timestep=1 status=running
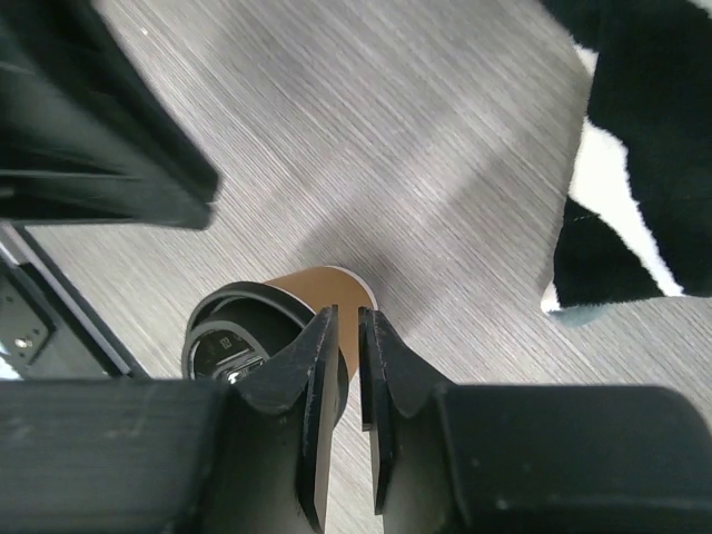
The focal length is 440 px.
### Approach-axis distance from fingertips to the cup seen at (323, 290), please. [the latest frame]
5.5 cm.

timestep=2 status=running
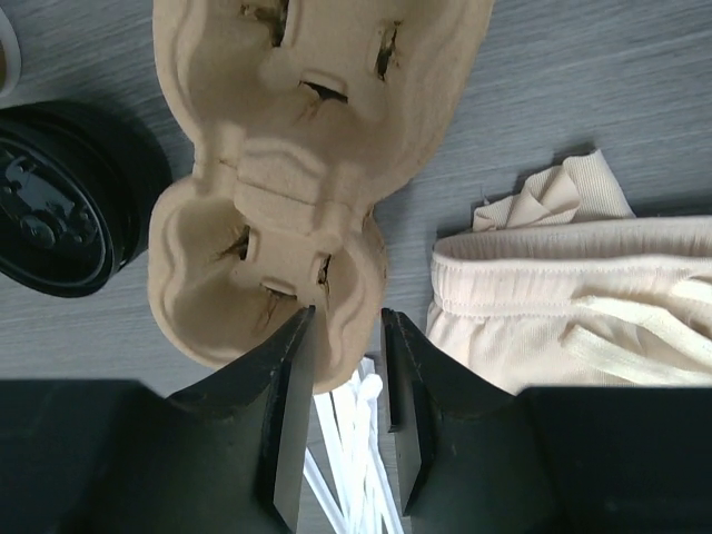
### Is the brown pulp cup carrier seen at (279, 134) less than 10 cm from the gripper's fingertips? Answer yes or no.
Yes.

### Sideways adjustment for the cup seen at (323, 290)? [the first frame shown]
Left: 1.5 cm.

